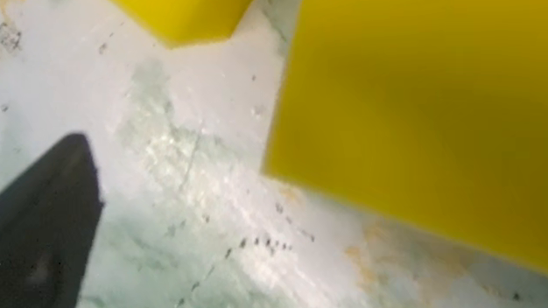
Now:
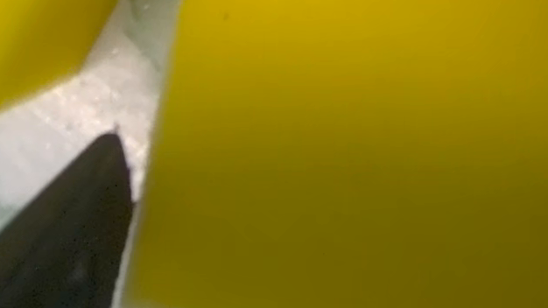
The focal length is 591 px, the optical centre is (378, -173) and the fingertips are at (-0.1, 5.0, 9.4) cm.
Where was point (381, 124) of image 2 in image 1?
[434, 67]
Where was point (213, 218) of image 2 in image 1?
[323, 120]
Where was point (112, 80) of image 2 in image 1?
[252, 45]
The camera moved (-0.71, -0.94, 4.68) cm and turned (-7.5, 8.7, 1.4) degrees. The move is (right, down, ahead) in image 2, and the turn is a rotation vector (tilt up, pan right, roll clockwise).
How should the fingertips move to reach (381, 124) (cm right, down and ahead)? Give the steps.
In image 1: (434, 67)
Lens distortion: small
With the camera's turn undone = (434, 67) rotated by (7.5, -8.7, -1.4) degrees = (348, -20)
Parallax in y = -20 − 124 = -144 px
Pixels from centre = -20 − (-173) = 153 px
Depth = (focal length × move down − pixels from centre × move ahead) / parallax = (591 × (-0.94) − 153 × 4.68) / (-144) = (-555.54 − 716.04) / (-144) = -1271.58 / (-144) = 8.8 cm
Right of the camera ≈ 0.0 cm
Down from the camera ≈ 4.2 cm
From the fingertips = (right, down, depth) − fingertips = (0.0, 4.2, 8.8) − (-0.1, 5.0, 9.4) = (0.1, -0.8, -0.6) cm
Between the fingers? maybe
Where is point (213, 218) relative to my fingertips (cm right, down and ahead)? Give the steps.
In image 1: (323, 120)
Lens distortion: small
With the camera's turn undone = (323, 120) rotated by (7.5, -8.7, -1.4) degrees = (242, 37)
Parallax in y = 37 − 218 = -181 px
Pixels from centre = 37 − (-173) = 210 px
Depth = (focal length × move down − pixels from centre × move ahead) / parallax = (591 × (-0.94) − 210 × 4.68) / (-181) = (-555.54 − 982.8) / (-181) = -1538.34 / (-181) = 8.5 cm
Right of the camera ≈ -2.4 cm
Down from the camera ≈ 5.3 cm
From the fingertips = (right, down, depth) − fingertips = (-2.4, 5.3, 8.5) − (-0.1, 5.0, 9.4) = (-2.3, 0.3, -0.9) cm
Between the fingers? maybe
